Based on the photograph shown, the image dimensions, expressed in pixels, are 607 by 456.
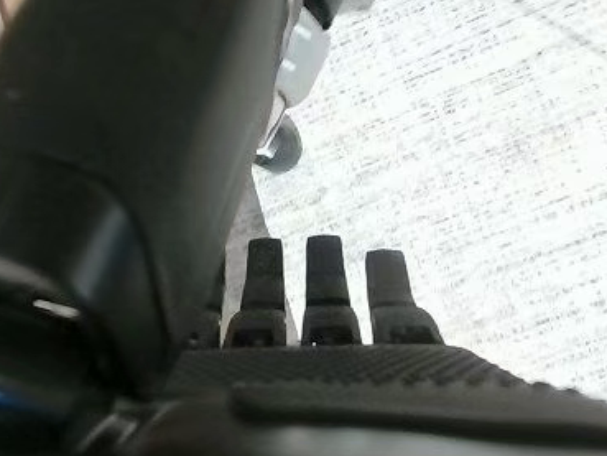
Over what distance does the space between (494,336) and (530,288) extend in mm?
63

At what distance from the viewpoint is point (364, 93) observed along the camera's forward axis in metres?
0.544

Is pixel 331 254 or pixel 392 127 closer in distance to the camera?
pixel 331 254

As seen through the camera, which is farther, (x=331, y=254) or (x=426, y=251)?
(x=426, y=251)

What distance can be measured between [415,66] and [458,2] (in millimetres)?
75

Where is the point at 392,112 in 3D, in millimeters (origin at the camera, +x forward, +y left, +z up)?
(544, -94, 124)

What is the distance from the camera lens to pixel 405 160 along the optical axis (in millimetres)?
548

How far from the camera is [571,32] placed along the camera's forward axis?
0.529 m

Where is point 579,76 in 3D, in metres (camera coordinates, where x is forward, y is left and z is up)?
(0.533, -0.277, 0.153)

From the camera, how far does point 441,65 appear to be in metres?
0.538

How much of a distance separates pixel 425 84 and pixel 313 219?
18.5 centimetres

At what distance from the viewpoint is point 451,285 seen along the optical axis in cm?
55.6

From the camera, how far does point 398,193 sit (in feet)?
1.808

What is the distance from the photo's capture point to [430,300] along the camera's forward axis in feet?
1.833

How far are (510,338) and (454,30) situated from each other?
1.083 ft

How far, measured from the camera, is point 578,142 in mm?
538

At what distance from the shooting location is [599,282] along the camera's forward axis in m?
0.548

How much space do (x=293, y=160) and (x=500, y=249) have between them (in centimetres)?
23.9

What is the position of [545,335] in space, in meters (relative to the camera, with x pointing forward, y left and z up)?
(0.555, -0.253, -0.113)

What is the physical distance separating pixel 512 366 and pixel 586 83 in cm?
30.2
